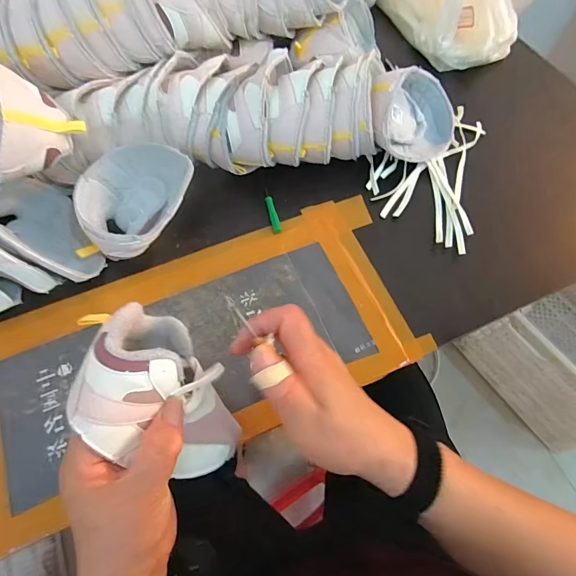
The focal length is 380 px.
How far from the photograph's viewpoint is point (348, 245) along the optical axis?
43.3 cm

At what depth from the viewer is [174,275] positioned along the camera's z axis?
1.397 ft

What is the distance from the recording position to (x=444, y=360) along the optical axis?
3.623 ft

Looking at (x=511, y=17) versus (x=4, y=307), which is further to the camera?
(x=511, y=17)

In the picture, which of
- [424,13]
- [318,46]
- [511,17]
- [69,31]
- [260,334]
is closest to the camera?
[260,334]

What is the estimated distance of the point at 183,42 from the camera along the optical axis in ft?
1.35

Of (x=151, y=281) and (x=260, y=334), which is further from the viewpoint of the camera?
(x=151, y=281)

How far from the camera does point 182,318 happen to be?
1.286 ft

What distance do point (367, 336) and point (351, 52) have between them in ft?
1.16

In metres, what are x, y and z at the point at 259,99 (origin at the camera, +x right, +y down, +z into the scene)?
(-0.030, -0.195, 0.393)

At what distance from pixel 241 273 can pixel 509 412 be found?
102.1 centimetres

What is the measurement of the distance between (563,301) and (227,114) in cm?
128.3

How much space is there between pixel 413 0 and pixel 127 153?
52.7cm

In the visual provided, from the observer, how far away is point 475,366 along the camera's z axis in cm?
112.4

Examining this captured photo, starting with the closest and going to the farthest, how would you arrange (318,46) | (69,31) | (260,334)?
(260,334) < (69,31) < (318,46)

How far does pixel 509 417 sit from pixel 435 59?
38.22 inches

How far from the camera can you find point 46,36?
368mm

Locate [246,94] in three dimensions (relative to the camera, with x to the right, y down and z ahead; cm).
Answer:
(-4.4, -20.3, 39.9)

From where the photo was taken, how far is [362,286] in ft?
1.34

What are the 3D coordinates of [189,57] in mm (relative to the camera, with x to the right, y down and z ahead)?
(-111, -262, 432)

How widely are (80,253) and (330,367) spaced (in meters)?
0.30

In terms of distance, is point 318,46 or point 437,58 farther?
point 437,58

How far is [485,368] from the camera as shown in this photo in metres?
1.10
